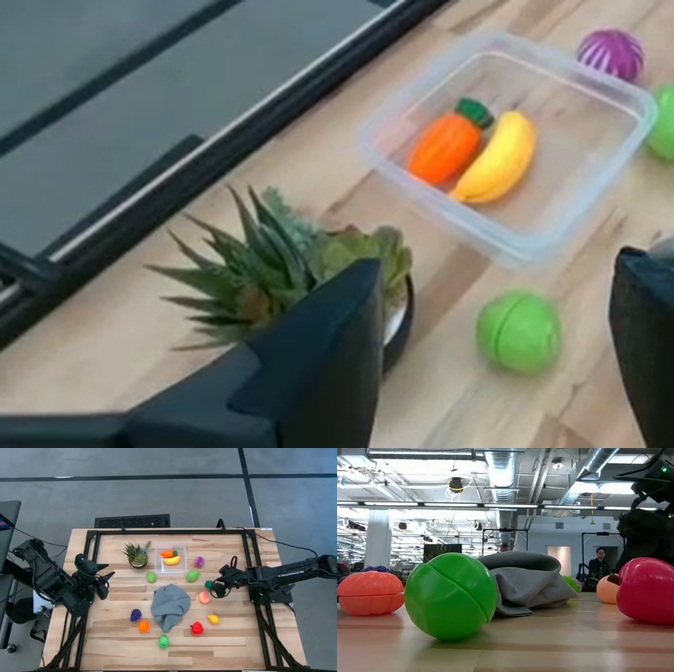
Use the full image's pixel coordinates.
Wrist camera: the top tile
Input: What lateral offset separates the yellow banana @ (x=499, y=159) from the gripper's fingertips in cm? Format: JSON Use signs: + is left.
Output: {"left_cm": -4}
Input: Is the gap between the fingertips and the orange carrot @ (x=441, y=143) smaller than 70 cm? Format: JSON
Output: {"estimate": true}
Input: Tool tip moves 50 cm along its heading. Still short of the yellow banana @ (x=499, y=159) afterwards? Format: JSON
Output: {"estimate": false}
